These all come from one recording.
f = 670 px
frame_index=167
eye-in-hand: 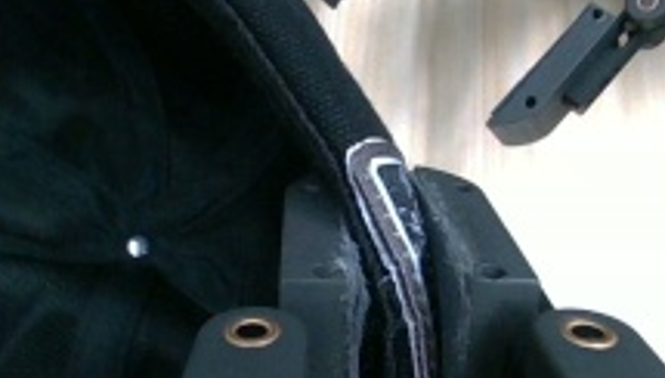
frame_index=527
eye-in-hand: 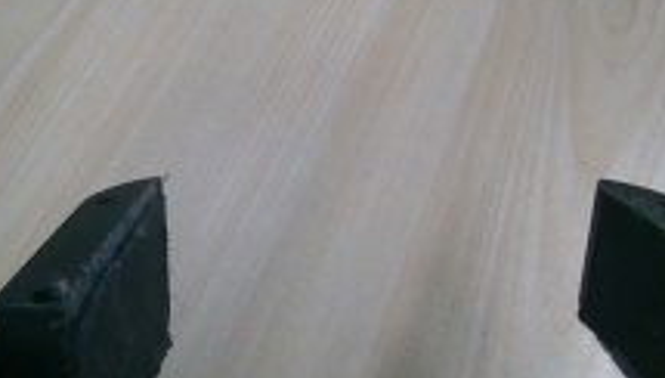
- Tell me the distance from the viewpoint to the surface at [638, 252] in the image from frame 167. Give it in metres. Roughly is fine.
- Its depth is about 0.23 metres.
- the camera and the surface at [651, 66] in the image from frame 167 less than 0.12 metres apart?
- no
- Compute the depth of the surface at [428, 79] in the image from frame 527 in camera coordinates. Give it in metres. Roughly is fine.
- About 0.19 metres from the camera.
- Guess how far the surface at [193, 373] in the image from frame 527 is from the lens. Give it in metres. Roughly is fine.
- Approximately 0.15 metres.
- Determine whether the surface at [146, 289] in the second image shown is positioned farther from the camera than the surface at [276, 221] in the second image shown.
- no
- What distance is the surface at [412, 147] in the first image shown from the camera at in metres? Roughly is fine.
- Maybe 0.24 metres.
